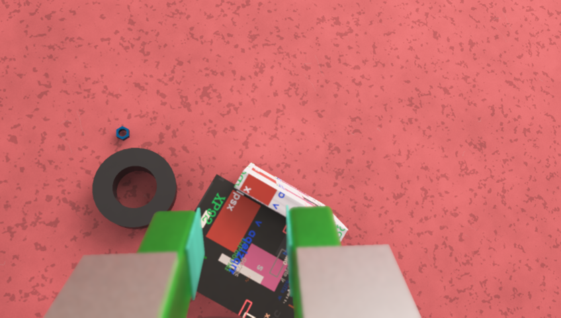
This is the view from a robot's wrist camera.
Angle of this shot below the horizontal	73 deg
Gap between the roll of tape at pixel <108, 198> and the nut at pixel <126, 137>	1.2cm
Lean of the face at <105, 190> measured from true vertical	90 deg
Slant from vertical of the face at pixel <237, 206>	90 deg
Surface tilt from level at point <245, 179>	17 deg
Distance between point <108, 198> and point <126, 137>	5.3cm
